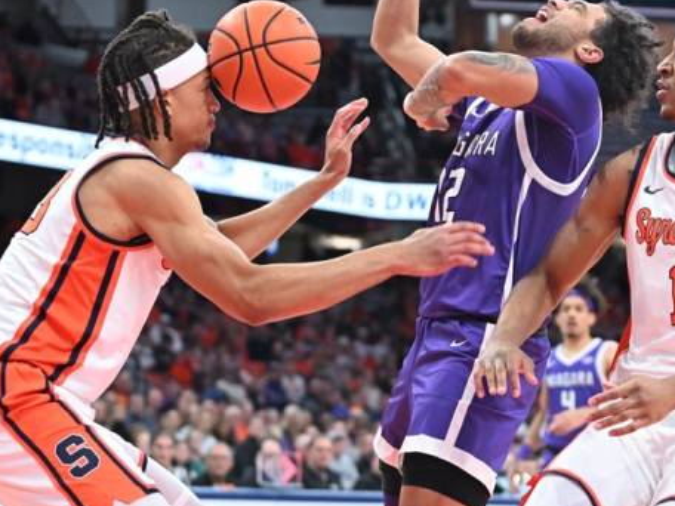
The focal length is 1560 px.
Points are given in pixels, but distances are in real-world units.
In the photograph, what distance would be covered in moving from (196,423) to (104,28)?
14.9 metres

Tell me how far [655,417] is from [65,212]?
177 cm

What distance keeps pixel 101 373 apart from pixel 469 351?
3.67ft

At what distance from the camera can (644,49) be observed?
203 inches

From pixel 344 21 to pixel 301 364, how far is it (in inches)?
401

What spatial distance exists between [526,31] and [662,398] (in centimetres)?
145

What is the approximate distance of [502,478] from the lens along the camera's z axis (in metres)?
14.5

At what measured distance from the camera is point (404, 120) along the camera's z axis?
1156 inches

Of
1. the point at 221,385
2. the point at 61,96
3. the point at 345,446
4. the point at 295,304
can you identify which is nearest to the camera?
the point at 295,304

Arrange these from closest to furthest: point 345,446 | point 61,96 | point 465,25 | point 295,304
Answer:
point 295,304 → point 345,446 → point 61,96 → point 465,25

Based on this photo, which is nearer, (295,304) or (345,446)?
(295,304)

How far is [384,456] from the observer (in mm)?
5123

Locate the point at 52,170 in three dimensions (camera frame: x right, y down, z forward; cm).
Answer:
(-466, -134, 2572)

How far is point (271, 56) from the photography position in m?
5.06

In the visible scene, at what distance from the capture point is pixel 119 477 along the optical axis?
14.4ft

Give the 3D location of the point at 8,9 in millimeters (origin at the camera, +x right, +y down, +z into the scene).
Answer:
(-5909, -4371, 28226)

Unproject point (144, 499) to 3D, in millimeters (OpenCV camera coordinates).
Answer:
(-539, 688, 4380)

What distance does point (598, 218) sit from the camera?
482cm

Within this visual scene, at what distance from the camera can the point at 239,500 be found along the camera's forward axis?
34.2ft

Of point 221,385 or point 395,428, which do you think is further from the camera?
point 221,385

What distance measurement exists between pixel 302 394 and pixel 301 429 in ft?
14.1

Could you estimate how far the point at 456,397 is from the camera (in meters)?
4.76

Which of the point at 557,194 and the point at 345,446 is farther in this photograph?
the point at 345,446
